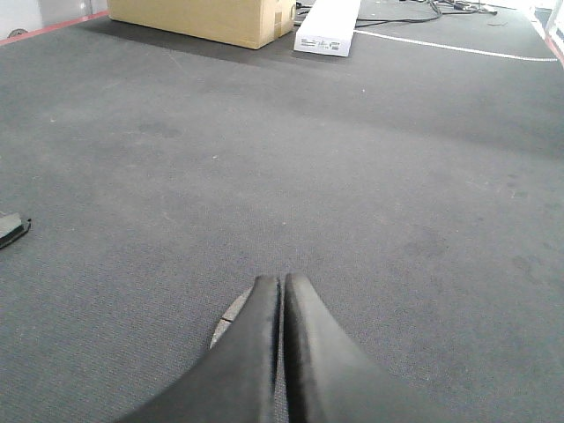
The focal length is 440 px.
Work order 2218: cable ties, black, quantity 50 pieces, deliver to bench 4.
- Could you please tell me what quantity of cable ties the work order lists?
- 50 pieces
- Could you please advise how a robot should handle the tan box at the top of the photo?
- Hold it gently by its sides so that it isn't crushed or dented.
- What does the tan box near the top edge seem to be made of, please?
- Cardboard
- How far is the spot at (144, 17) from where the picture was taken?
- ~1167 mm
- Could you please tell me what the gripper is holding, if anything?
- Nothing that can be seen
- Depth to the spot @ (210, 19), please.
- ~1098 mm
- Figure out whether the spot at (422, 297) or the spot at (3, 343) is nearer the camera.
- the spot at (3, 343)
